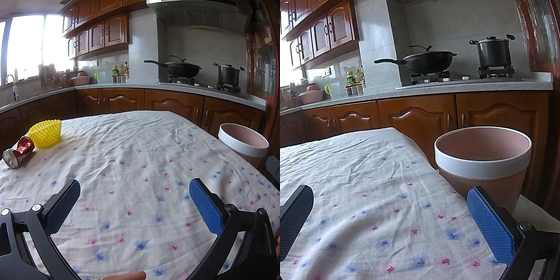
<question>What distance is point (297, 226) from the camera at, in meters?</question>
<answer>0.07 metres</answer>
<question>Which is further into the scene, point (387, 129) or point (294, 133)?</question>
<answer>point (294, 133)</answer>
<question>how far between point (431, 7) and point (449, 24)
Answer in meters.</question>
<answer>0.20 metres</answer>
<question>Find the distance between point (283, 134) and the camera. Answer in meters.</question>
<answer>1.24 metres</answer>
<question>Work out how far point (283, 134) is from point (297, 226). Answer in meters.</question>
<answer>1.58 metres</answer>
